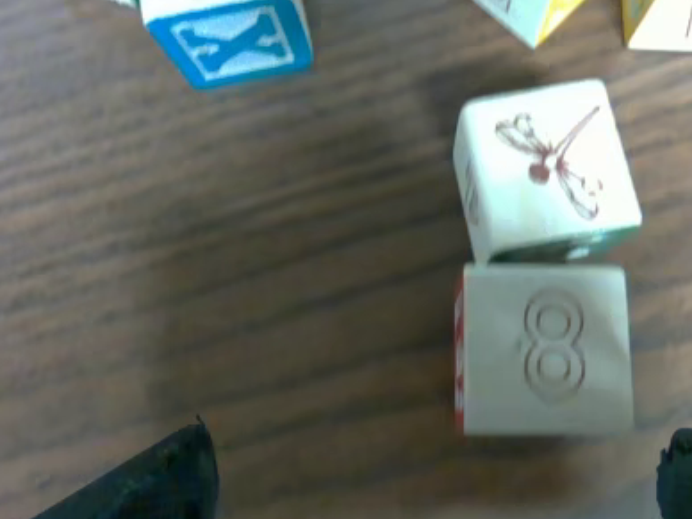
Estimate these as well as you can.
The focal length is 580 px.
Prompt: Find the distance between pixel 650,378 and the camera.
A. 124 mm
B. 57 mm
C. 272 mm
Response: A

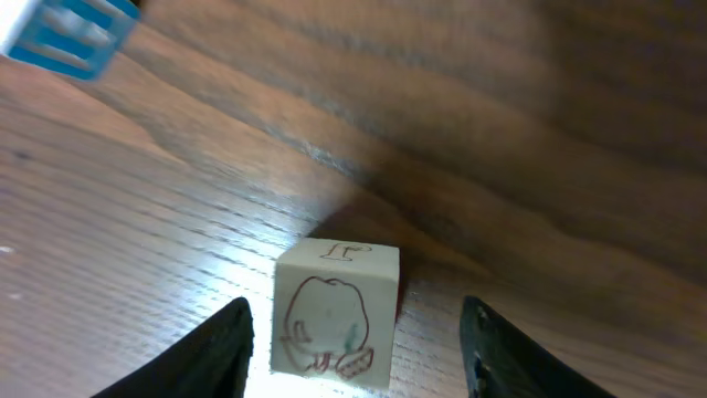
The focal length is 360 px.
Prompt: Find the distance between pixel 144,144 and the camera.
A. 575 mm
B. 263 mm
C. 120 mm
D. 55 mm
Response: C

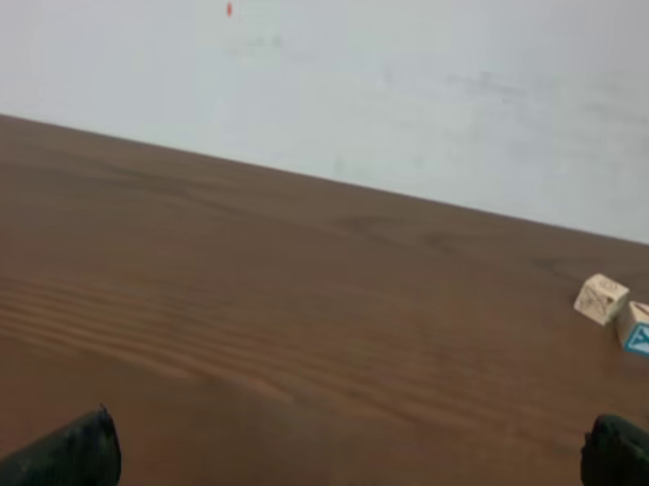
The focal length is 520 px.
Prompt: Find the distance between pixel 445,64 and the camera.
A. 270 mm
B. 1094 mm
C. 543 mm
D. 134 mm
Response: C

